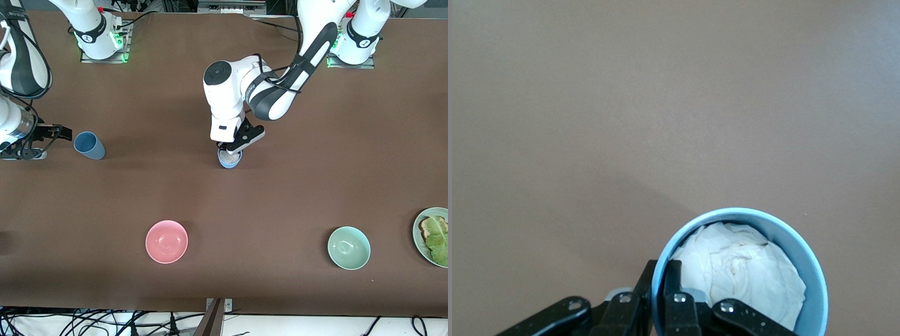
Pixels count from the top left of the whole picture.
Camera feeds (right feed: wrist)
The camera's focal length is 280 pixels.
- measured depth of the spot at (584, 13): 11.0 inches.
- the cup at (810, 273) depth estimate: 5.5 inches.
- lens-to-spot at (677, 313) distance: 4.1 inches.
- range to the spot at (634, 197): 9.8 inches.
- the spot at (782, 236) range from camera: 5.8 inches.
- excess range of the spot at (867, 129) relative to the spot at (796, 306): 3.9 inches.
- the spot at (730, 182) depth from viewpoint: 9.6 inches.
